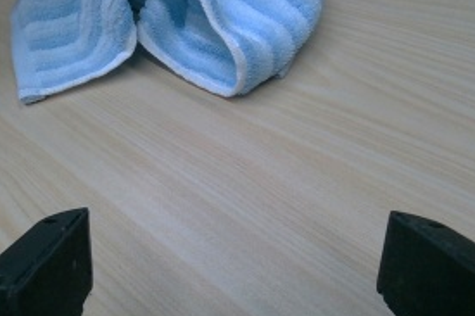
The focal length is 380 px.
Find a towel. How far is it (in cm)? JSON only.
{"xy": [227, 38], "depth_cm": 18.9}
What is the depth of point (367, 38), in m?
0.229
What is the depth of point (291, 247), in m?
0.147
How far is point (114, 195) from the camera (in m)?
0.168
